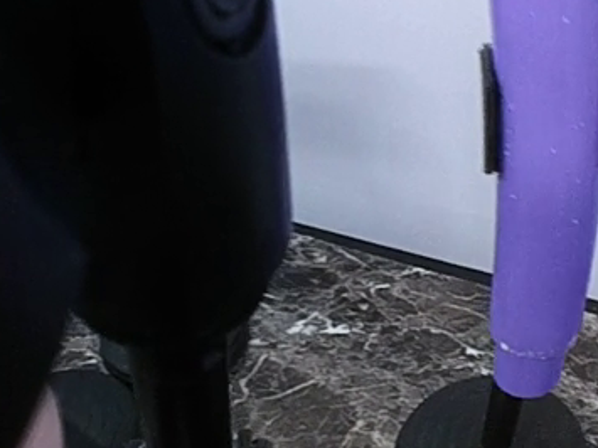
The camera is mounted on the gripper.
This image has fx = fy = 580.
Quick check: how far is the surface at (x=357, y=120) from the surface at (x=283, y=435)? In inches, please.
9.6 inches
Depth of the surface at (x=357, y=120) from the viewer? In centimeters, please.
Estimated at 44.9 centimeters.
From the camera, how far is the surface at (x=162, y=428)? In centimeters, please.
I'd say 6.8 centimeters.
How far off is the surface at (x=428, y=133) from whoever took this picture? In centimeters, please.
Looks like 41.9 centimeters.
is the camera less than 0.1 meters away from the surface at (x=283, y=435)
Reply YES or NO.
NO
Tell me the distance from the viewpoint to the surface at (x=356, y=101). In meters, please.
The surface at (x=356, y=101) sits about 0.441 meters away.
